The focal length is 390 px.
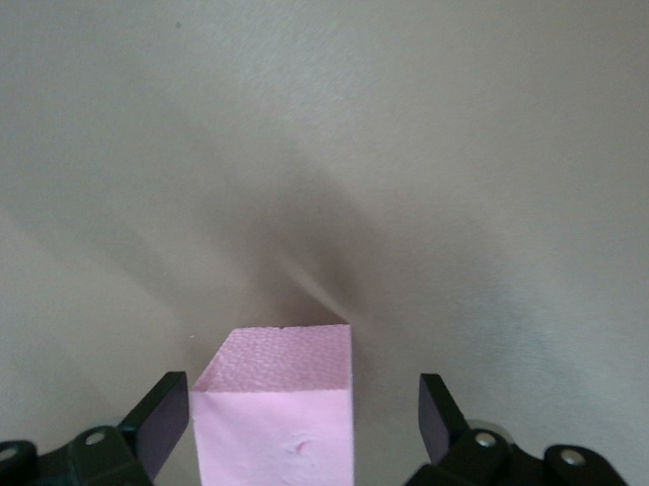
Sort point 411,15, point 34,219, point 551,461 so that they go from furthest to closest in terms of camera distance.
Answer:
point 34,219, point 411,15, point 551,461

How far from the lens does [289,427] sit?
0.480ft

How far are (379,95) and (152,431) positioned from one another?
0.158 meters

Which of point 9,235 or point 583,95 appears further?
point 9,235

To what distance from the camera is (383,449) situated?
0.697 feet

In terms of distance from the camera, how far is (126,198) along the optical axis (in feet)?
0.637

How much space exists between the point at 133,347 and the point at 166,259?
0.054 m

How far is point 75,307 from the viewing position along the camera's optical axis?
207 mm

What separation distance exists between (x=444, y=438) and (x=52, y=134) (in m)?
0.215

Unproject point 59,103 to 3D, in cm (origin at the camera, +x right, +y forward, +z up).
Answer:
(-12.9, 18.7, 6.9)

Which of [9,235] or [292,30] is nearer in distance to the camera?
[292,30]

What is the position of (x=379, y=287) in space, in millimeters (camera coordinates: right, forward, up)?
(26, 195, -20)

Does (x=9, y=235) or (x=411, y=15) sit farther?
(x=9, y=235)

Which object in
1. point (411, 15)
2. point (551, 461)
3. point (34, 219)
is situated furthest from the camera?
point (34, 219)

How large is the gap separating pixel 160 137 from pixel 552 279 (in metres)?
0.201

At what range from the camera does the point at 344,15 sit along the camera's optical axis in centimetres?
17.3

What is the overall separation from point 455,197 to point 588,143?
64 mm

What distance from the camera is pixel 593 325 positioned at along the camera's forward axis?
193mm

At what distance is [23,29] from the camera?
18.2 cm

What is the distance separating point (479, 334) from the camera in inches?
7.76

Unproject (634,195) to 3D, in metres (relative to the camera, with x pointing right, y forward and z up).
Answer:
(0.142, 0.180, 0.024)

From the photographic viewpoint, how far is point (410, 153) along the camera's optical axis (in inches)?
7.19

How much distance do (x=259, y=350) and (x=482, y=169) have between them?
0.132 m
